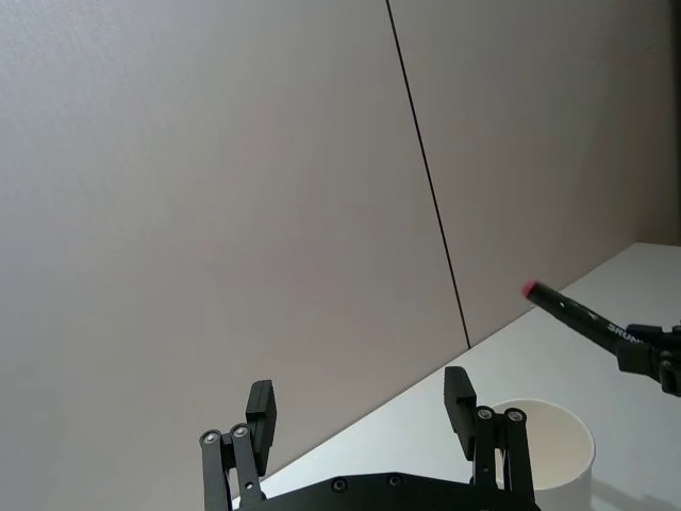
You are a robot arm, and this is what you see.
> Estimate the distance between the camera and point 220,228.
approx. 436 mm
> I need to know which of point 658,60 and point 175,62 is farther from the camera.
point 658,60
> How far off is point 269,219 from whoever took this picture?
approx. 459 mm
> Point 586,250 further away than point 425,395? Return a boolean.
true
> Tell me the distance from the viewpoint to point 25,422.
approx. 376 mm
